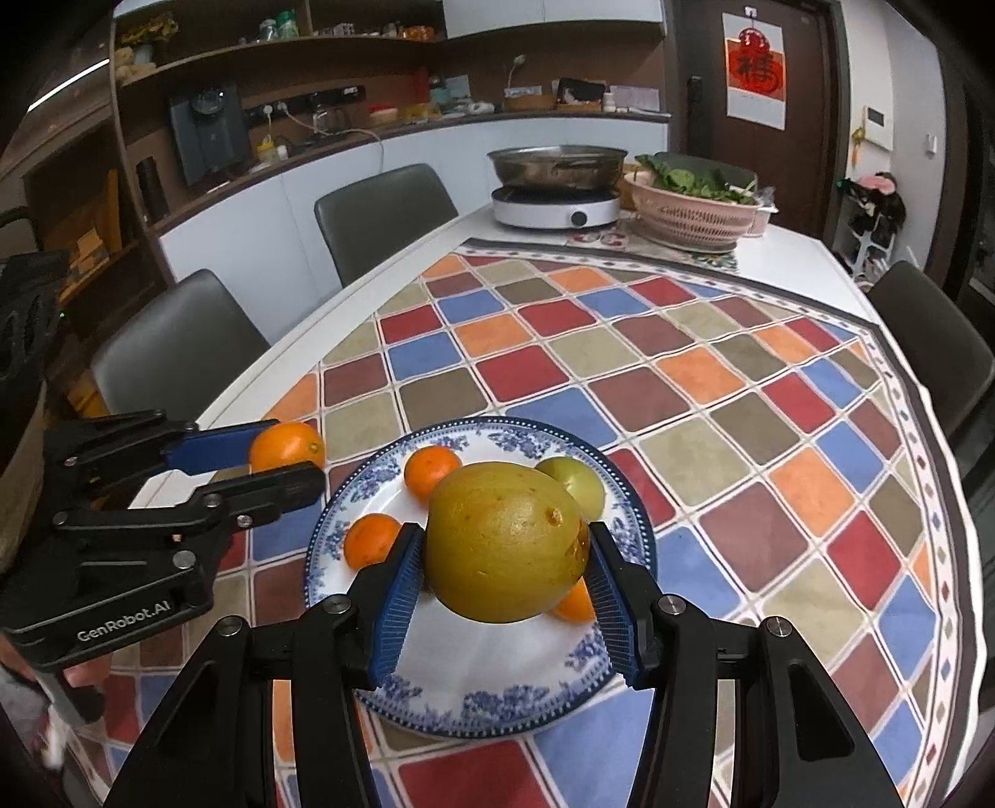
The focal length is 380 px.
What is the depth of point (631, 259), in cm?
51.4
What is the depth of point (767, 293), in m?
0.439
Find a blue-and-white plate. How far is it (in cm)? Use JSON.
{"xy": [464, 680], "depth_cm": 17.1}
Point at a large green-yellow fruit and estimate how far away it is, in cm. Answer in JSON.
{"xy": [505, 534], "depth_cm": 9.9}
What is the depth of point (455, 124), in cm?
129.8
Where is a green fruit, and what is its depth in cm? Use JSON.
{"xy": [571, 472], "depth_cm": 20.9}
